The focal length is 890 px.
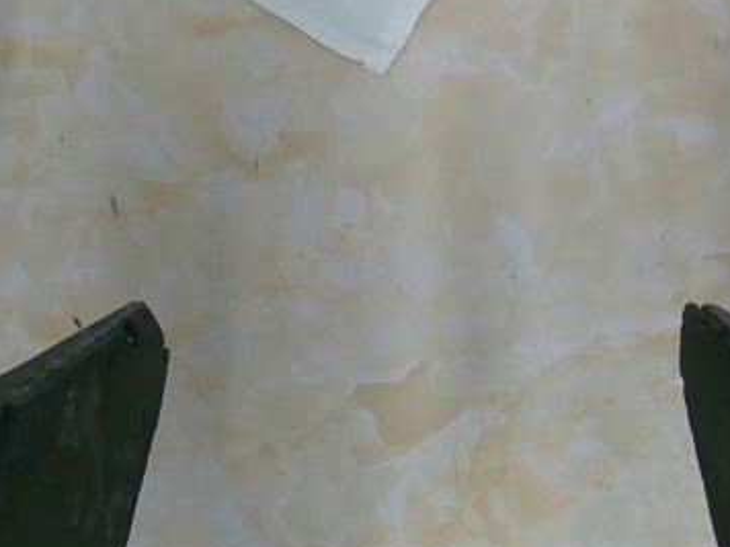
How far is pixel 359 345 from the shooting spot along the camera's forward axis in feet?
1.116

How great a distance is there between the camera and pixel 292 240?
34.5 cm

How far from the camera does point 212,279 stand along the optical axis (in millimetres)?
341

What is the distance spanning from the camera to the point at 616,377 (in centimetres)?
34.2

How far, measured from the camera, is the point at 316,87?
0.354 meters

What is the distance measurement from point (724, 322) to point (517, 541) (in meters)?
0.220

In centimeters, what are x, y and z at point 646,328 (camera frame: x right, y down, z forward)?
(11.1, 2.2, 34.5)

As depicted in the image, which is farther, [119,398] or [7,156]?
[7,156]

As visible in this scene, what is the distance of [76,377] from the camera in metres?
0.115

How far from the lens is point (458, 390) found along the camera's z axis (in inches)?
13.35

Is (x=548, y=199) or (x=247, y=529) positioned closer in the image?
(x=247, y=529)

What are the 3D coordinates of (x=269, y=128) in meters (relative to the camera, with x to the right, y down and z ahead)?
(-0.037, -0.058, 0.350)

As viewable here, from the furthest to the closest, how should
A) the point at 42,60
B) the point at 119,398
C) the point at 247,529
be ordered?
the point at 42,60 → the point at 247,529 → the point at 119,398

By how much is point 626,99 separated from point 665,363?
10.9cm

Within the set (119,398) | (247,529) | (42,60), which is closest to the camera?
(119,398)

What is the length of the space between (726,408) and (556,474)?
0.219 metres

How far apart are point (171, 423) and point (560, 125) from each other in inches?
7.51

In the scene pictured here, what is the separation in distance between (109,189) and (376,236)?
0.104 metres

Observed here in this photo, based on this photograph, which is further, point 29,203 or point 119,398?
point 29,203

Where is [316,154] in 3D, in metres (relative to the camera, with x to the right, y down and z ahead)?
(-0.019, -0.047, 0.350)

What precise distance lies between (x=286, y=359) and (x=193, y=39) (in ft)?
0.435

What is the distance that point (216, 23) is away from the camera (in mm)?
356

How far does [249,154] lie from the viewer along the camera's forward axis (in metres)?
0.349
